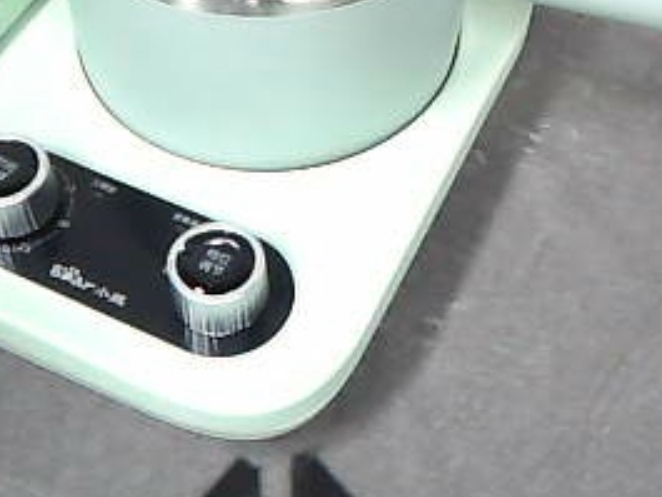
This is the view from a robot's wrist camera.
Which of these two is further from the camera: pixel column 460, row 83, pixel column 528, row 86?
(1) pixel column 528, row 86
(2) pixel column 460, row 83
1
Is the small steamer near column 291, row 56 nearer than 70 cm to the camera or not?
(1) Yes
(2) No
1
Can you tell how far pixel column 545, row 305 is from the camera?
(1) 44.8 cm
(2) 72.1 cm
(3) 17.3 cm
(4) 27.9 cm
1
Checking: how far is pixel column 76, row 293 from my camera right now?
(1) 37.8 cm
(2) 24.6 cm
1
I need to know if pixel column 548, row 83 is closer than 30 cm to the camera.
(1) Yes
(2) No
2
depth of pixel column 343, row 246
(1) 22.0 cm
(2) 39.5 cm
2
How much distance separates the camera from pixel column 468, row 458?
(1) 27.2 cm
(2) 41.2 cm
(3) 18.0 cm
2
